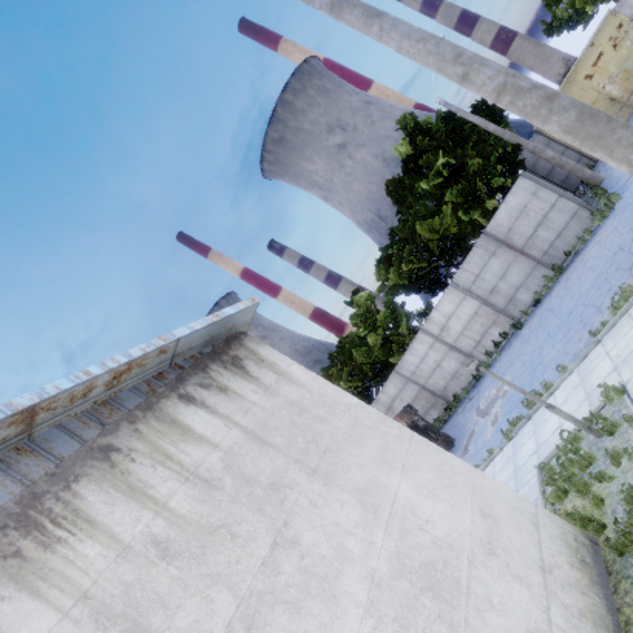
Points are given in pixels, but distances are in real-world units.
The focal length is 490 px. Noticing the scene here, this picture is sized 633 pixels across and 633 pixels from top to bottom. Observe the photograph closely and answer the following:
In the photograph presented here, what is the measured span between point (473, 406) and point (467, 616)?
699 inches

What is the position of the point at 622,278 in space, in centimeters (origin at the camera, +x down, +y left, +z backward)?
(-98, -928, -1605)

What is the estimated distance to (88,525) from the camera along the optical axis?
5.02m

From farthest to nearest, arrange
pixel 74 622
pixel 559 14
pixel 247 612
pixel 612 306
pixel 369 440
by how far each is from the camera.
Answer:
pixel 559 14, pixel 612 306, pixel 369 440, pixel 247 612, pixel 74 622

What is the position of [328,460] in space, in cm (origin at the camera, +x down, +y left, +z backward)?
(237, -17, -776)

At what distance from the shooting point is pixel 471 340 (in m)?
25.7

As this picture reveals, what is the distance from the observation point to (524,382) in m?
18.6

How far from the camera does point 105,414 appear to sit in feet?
21.5

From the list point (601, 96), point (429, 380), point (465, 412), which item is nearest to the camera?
point (465, 412)

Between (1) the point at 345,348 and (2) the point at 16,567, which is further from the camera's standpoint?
(1) the point at 345,348

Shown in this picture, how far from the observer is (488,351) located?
2531 centimetres

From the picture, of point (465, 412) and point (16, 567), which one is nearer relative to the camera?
point (16, 567)

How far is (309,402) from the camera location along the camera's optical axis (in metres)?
8.97

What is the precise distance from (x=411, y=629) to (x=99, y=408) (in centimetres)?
501

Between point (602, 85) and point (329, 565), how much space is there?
30.9 meters

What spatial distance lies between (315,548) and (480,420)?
1619cm

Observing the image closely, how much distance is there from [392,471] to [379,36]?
6188mm

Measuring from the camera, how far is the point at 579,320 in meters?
17.3

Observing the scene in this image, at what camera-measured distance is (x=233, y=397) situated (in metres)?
8.12

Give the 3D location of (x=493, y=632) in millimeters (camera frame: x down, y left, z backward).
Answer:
(4211, -2344, -6186)

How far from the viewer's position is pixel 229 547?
556 cm

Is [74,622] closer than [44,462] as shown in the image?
Yes

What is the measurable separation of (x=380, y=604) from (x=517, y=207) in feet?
69.3
